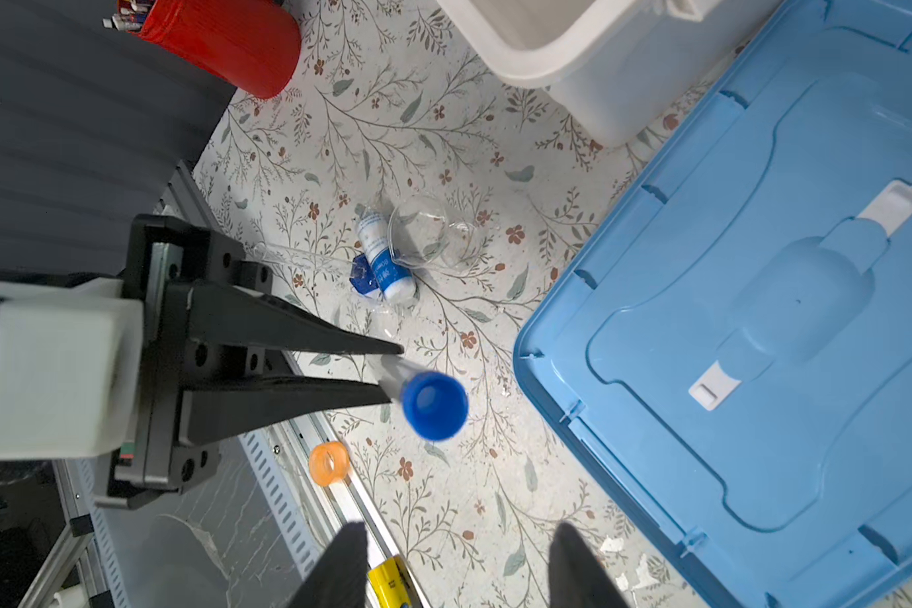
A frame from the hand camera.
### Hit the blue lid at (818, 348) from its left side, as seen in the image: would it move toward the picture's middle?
no

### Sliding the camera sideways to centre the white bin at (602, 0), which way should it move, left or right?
right

